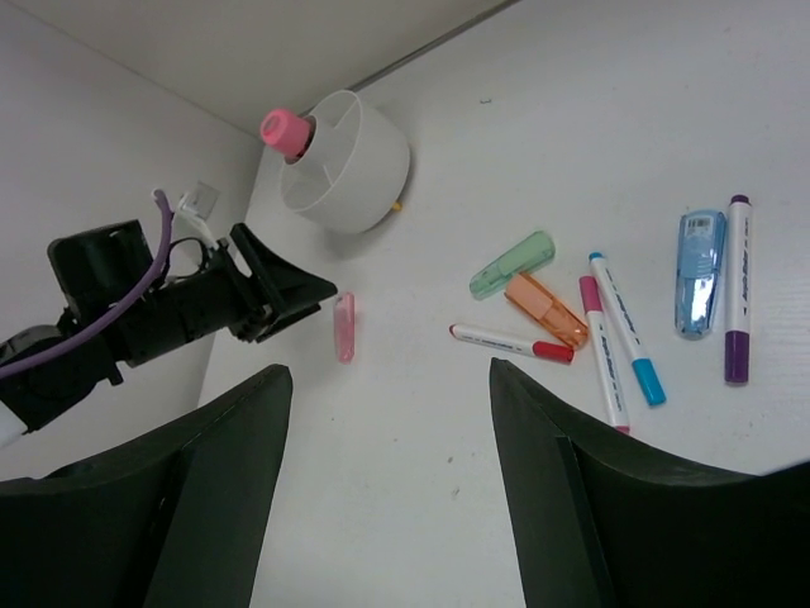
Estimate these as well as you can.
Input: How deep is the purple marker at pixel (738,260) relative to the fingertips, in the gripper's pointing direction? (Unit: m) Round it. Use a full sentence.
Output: Only counting the approach direction, the purple marker at pixel (738,260) is forward of the fingertip plane by 0.14 meters.
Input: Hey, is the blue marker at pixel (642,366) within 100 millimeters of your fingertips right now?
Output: no
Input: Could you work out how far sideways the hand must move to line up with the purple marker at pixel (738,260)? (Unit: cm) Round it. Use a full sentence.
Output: The arm's lateral step to align the jaws with the purple marker at pixel (738,260) is 22 centimeters to the right.
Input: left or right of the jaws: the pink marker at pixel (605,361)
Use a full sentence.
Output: To bring the tool in line with the pink marker at pixel (605,361), nudge it right.
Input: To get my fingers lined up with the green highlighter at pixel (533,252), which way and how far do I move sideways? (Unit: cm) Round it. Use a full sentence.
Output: Centering the tool tip on the green highlighter at pixel (533,252) calls for a sideways translation of 11 centimeters to the right.
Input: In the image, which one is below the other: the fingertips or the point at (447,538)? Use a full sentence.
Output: In the image, the point at (447,538) is below the fingertips.
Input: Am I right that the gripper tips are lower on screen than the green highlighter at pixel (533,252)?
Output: Yes.
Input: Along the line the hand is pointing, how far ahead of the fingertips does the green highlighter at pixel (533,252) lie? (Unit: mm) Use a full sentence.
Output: Measured along the approach axis, the fingertips are short of the green highlighter at pixel (533,252) by 228 millimeters.
